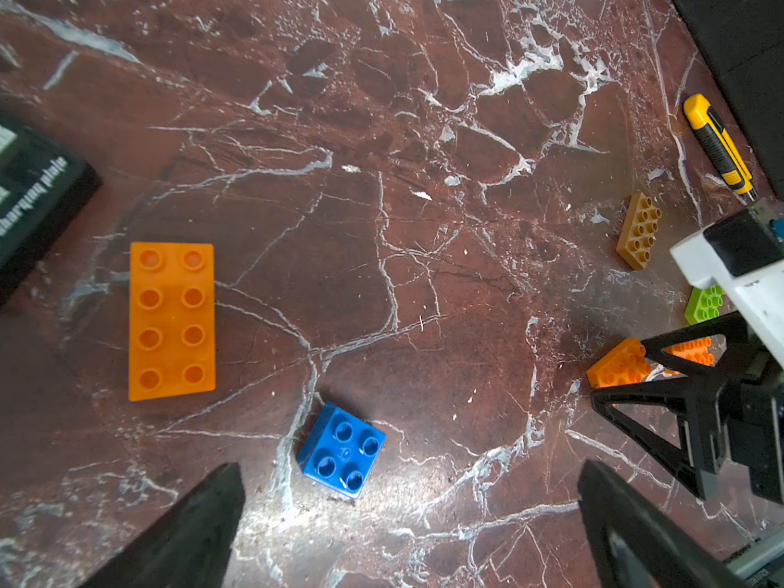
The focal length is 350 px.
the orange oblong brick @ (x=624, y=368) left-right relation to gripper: Right.
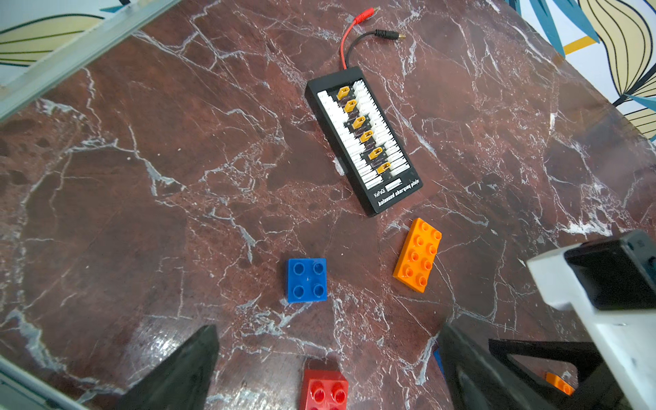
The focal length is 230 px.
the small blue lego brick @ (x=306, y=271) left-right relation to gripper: Left.
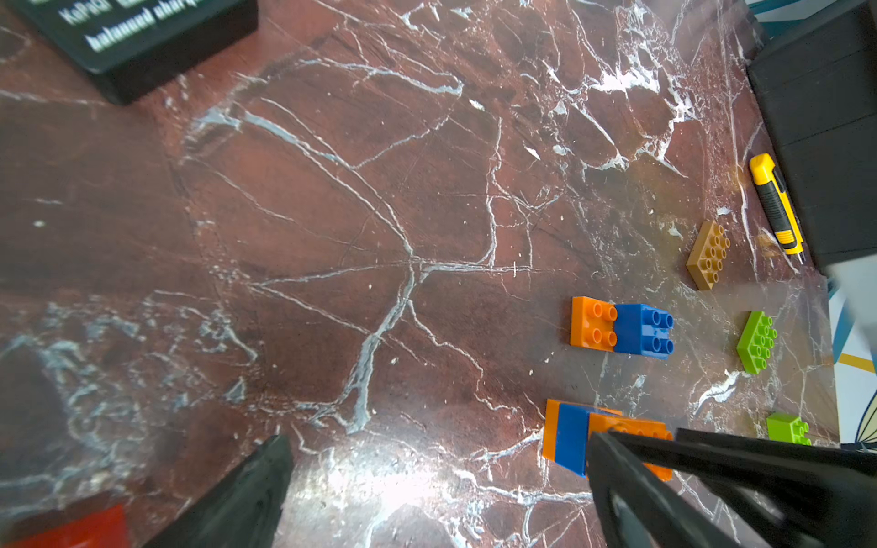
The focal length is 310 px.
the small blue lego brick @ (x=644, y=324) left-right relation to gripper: Right.
